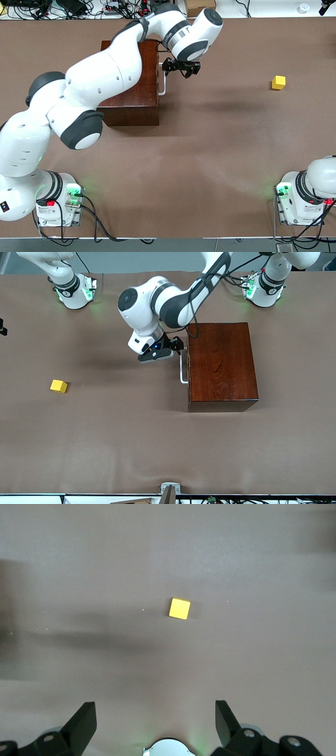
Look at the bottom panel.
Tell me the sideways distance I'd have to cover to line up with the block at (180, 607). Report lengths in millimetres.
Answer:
right: 44 millimetres
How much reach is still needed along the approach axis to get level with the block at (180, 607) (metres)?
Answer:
approx. 0.396 metres
